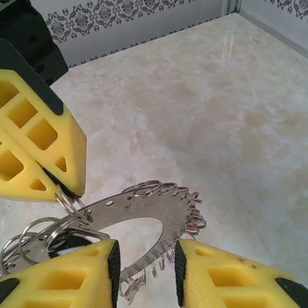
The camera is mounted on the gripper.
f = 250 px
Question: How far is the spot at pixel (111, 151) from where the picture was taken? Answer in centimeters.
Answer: From where the picture was taken, the spot at pixel (111, 151) is about 43.7 cm away.

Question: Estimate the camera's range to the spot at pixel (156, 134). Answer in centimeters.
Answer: The z-distance from the camera to the spot at pixel (156, 134) is 45.1 cm.

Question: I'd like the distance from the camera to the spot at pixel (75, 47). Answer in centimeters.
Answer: From the viewpoint of this photo, the spot at pixel (75, 47) is 64.0 cm away.

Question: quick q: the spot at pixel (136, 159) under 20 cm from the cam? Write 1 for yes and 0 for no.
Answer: 0

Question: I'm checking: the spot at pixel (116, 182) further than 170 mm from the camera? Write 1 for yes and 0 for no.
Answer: 1

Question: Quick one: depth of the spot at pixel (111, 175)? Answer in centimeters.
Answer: The z-distance from the camera to the spot at pixel (111, 175) is 40.6 cm.

